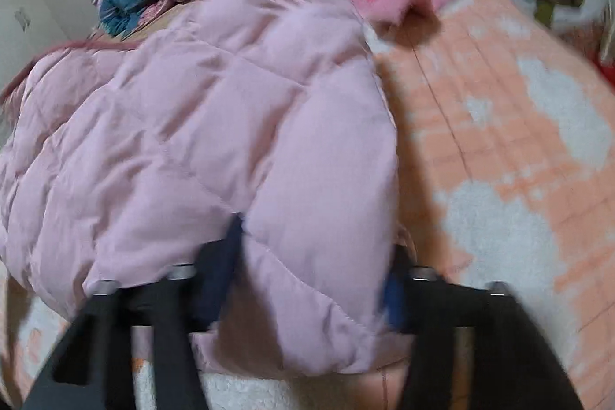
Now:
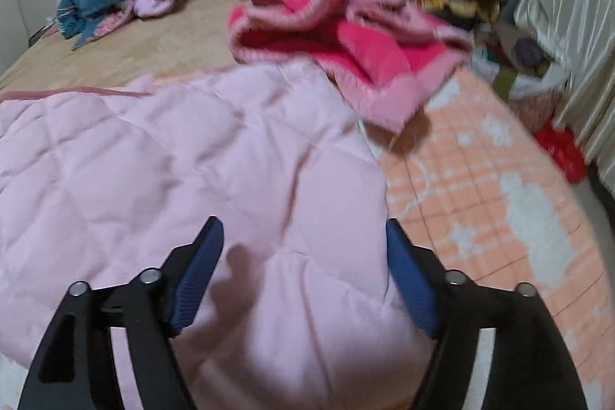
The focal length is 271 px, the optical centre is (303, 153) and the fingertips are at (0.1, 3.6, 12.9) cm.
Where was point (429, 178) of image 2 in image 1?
[438, 62]
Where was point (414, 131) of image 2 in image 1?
[423, 30]
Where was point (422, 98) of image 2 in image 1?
out of view
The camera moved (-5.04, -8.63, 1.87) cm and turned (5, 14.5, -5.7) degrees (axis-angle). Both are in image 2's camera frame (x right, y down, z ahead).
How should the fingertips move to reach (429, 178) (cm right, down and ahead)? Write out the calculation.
Match in image 1: (438, 62)
Lens distortion: too large to triangulate
Estimated depth ≈ 25.9 cm
Right of the camera ≈ 13.2 cm
Down from the camera ≈ 2.7 cm
Offset = (right, down, depth) - fingertips = (13.2, 2.7, 25.9) - (0.1, 3.6, 12.9) = (13.1, -0.9, 13.0) cm
Is that point where the fingertips would close? no
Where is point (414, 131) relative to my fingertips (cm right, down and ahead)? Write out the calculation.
Match in image 1: (423, 30)
Lens distortion: too large to triangulate
Estimated depth ≈ 31.1 cm
Right of the camera ≈ 13.6 cm
Down from the camera ≈ -2.7 cm
Offset = (right, down, depth) - fingertips = (13.6, -2.7, 31.1) - (0.1, 3.6, 12.9) = (13.5, -6.3, 18.2) cm
Is that point where the fingertips would close? no
